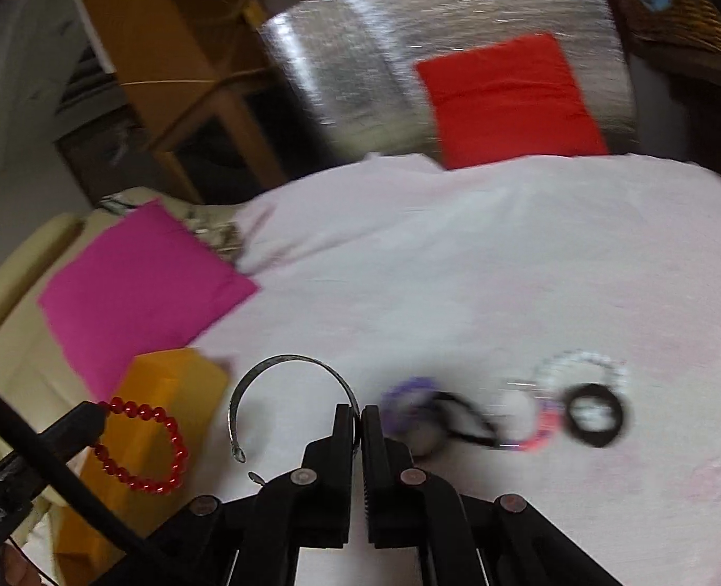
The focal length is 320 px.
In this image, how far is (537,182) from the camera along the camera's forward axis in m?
0.437

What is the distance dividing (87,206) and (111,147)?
36.07 inches

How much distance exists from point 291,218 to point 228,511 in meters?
0.595

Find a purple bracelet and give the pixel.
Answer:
(413,387)

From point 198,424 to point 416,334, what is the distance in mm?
248

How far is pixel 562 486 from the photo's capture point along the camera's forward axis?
0.453ft

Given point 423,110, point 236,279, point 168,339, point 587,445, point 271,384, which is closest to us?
point 587,445

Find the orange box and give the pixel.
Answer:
(159, 395)

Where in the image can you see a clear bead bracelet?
[583, 366]

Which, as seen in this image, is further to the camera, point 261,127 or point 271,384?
point 261,127

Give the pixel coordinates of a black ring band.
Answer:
[596,416]

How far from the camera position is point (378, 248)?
46.4cm

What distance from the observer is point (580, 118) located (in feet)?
1.698

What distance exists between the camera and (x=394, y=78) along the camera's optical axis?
775 mm

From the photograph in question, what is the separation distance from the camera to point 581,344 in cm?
20.5

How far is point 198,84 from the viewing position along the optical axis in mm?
702

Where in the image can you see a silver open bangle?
[290, 363]

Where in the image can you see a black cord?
(463, 416)

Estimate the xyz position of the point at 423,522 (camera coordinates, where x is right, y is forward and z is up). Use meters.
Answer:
(0.016, 0.064, -0.056)

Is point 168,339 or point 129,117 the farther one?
point 129,117

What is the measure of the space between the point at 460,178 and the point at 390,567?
1.823 feet

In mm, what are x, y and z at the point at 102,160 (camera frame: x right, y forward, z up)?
(-3468, 3082, 1955)

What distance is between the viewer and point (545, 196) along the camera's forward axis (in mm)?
394
